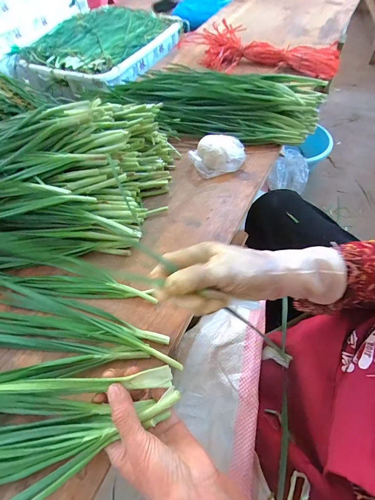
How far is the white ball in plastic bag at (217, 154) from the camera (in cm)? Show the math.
Edge pixels: (188, 155), (246, 155)
Real size ≈ 10.2 cm
Size in pixels = 246 − 188 = 58 px
Focal length ≈ 280 px
Depth = focal length × real size / size in pixels = 280 × 10.2 / 58 = 49.2 cm
